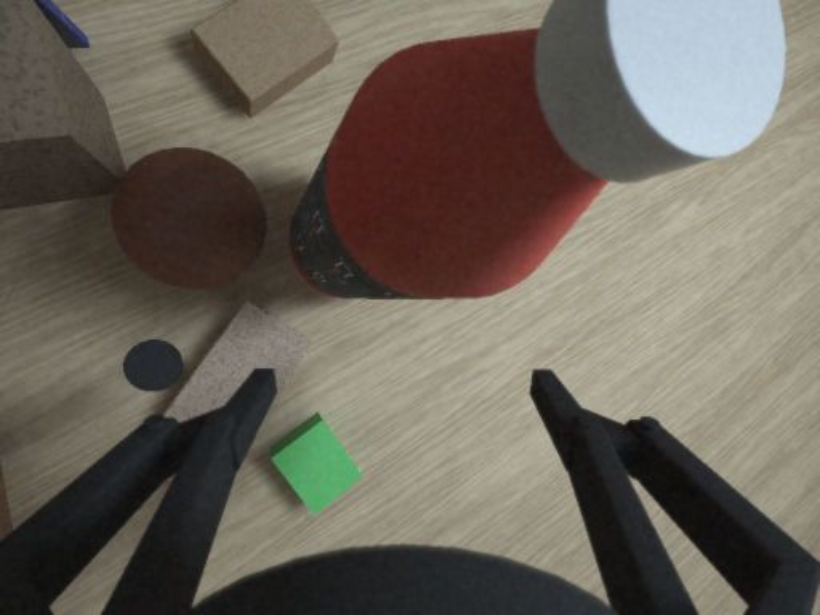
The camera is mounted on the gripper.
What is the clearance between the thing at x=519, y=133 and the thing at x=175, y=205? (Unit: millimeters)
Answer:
roughly 12 mm
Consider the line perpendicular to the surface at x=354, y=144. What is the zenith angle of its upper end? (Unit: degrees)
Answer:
roughly 65°
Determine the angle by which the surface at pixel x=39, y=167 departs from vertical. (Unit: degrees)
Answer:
roughly 0°
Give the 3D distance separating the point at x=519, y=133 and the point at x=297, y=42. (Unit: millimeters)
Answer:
roughly 189 mm
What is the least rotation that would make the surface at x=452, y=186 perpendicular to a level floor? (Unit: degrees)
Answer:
roughly 25°
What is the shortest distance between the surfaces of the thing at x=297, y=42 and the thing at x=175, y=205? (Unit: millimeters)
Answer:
roughly 34 mm
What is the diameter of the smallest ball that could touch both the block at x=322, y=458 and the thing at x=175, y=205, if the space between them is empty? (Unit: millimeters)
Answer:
roughly 83 mm
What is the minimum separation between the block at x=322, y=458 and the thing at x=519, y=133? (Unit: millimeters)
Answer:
roughly 64 mm
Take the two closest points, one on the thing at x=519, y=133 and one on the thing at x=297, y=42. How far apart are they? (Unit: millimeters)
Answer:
roughly 47 mm
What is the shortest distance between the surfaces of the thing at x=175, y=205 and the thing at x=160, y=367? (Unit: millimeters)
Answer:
roughly 34 mm
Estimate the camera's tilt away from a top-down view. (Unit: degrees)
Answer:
roughly 20°
